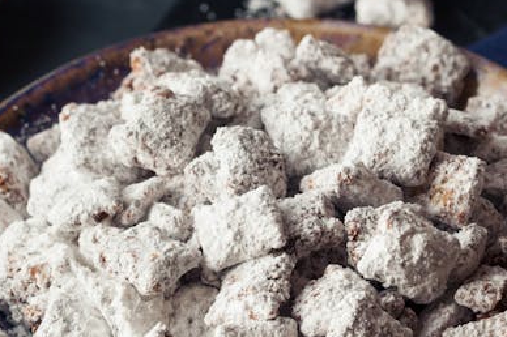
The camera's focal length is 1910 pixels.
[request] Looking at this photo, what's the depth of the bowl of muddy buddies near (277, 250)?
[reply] 46.1 centimetres
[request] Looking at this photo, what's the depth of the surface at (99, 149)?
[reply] 49.2 centimetres
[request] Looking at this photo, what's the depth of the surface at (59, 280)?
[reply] 46.9 centimetres
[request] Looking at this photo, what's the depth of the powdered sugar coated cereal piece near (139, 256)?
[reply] 45.7 centimetres
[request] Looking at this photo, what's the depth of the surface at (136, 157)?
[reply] 48.5 centimetres
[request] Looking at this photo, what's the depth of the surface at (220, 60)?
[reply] 55.1 centimetres
